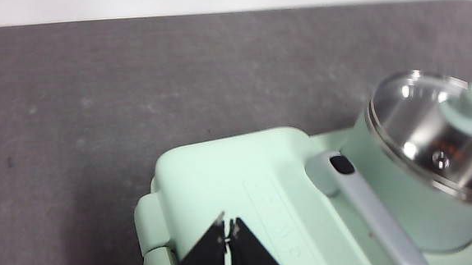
> lateral offset of the lid at (425, 116) from the gripper fingers?
A: left: 18.7 cm B: right: 18.7 cm
B
> How much distance separates the camera from the lid at (425, 116)?
A: 18.1 cm B: 70.8 cm C: 35.8 cm
C
